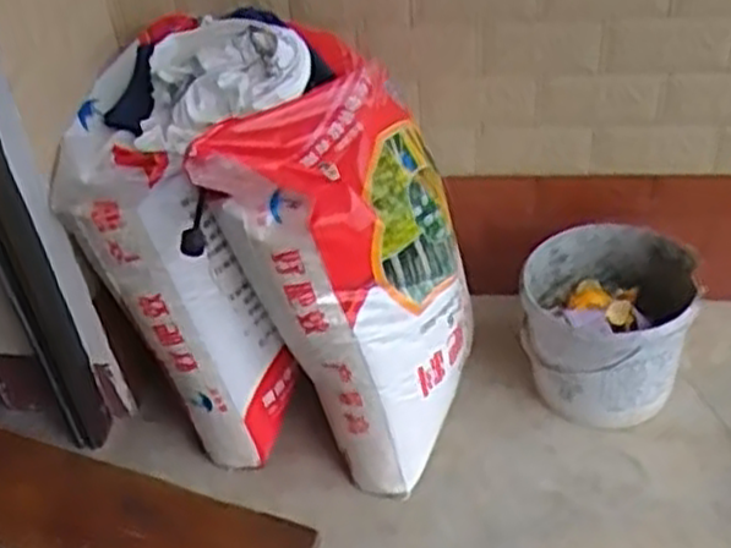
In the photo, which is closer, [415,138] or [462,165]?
[415,138]

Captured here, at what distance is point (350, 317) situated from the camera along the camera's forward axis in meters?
1.347

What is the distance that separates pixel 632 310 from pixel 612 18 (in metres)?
0.495

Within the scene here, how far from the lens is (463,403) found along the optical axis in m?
1.600

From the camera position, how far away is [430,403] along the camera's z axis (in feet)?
4.859

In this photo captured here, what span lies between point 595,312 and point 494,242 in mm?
236

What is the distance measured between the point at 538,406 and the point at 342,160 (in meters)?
0.636

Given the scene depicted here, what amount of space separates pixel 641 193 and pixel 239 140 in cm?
77.9

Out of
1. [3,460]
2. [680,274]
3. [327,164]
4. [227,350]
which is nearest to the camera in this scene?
[3,460]

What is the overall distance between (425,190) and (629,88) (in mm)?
434

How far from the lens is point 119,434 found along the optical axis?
5.327 ft

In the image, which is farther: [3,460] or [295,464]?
[295,464]

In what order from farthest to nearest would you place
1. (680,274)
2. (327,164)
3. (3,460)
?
(680,274) → (327,164) → (3,460)

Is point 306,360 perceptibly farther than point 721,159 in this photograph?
No

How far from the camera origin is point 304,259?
127.7cm

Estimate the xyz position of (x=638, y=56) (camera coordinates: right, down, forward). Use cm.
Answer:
(44.3, -35.3, 151.1)

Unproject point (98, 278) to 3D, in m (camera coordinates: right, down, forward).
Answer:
(-0.411, 0.007, 1.393)

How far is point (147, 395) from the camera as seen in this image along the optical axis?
5.224ft

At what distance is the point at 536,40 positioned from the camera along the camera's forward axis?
1.516m

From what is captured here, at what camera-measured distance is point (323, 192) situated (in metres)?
1.245

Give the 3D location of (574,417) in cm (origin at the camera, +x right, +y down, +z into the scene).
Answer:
(35.7, 24.6, 158.4)

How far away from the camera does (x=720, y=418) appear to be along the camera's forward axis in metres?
1.574

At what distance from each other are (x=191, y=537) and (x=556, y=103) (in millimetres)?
991
